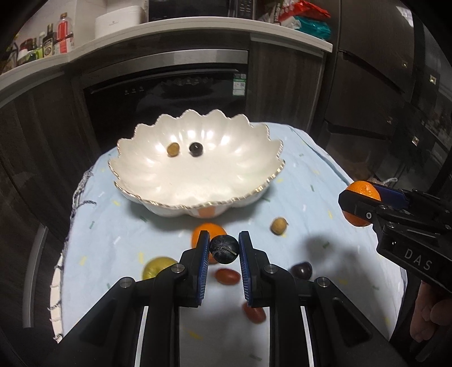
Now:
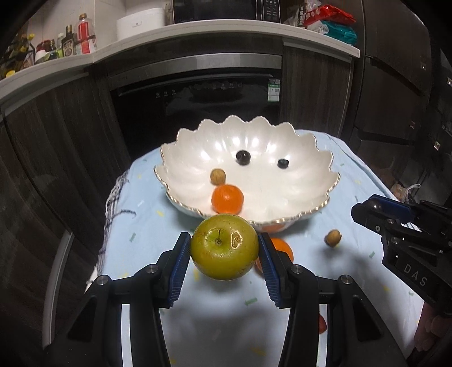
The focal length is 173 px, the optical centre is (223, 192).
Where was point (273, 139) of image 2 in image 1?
[228, 131]
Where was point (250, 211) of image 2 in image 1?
[194, 198]
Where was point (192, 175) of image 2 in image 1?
[146, 167]
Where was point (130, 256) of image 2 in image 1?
[89, 241]
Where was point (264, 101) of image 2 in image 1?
[229, 95]
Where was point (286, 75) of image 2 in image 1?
[253, 69]
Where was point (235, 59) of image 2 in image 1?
[201, 56]
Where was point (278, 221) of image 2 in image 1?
[204, 204]
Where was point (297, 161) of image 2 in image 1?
[248, 151]
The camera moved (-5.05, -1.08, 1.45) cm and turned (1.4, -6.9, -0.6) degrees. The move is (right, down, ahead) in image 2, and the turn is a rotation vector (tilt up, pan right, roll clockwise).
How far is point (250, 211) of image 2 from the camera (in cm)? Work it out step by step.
Match in image 1: (194, 198)
Lens distortion: small
Corrected for the turn = (194, 198) rotated by (-1.4, 6.9, 0.6) degrees = (215, 202)
Shift in x = 215 - 250 = -35 px
Pixels from centre = 215 - 223 = -8 px
Depth = (focal length · move right - pixels from centre · move ahead) / shift = (173 · (-5.05) - (-8) · 1.45) / (-35) = (-873.65 - (-11.6)) / (-35) = -862.05 / (-35) = 24.6 cm
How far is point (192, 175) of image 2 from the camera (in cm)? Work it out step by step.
Match in image 1: (146, 167)
Lens distortion: too large to triangulate
Depth by eye ≈ 30.0 cm
